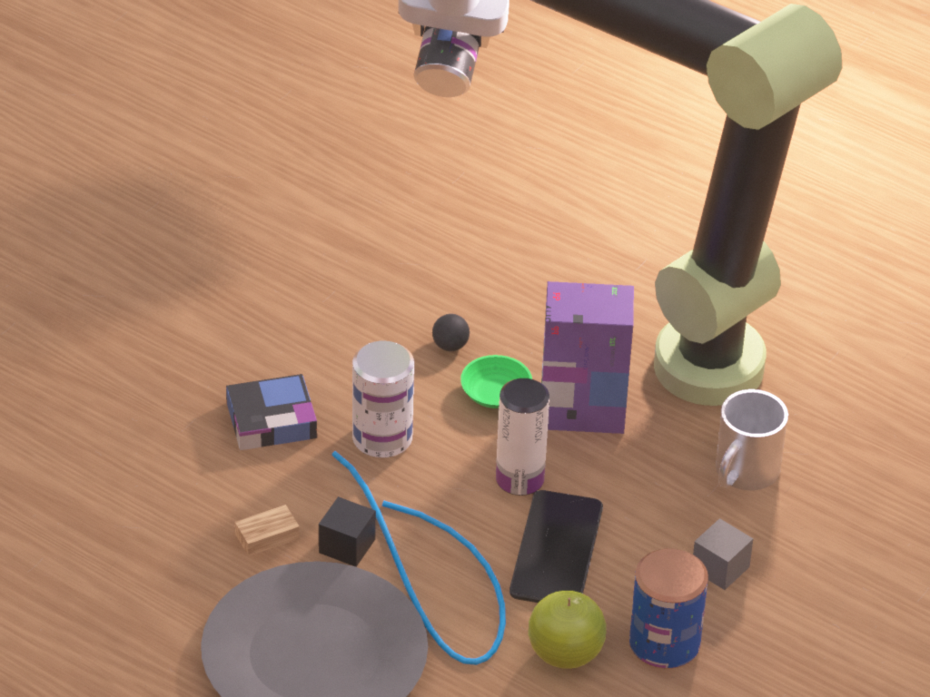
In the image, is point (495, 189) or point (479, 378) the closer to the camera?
point (479, 378)

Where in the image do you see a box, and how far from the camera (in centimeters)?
[271,412], 361.2 centimeters

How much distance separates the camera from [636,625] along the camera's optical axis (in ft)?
11.08

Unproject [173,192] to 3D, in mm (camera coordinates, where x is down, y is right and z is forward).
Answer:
(-185, -347, 3915)

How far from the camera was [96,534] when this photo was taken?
3.51 m

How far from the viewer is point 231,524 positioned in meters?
3.53

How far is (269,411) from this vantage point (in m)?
3.61

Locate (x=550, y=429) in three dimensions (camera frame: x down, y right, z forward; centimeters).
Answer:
(9.0, 9.5, 364.2)

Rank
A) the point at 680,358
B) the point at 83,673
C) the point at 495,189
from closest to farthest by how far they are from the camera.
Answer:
the point at 83,673, the point at 680,358, the point at 495,189

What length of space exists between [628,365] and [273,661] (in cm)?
51.5

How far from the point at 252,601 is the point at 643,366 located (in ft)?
1.86

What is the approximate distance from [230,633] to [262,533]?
5.44 inches

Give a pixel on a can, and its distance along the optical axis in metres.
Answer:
(446,62), 3.738 metres

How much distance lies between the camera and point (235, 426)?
3611 millimetres

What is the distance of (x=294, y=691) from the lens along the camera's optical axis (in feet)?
11.01

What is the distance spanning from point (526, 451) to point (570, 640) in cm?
25.9

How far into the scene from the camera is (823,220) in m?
3.91

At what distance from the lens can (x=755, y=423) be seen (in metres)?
3.61

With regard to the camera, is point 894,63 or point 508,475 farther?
point 894,63
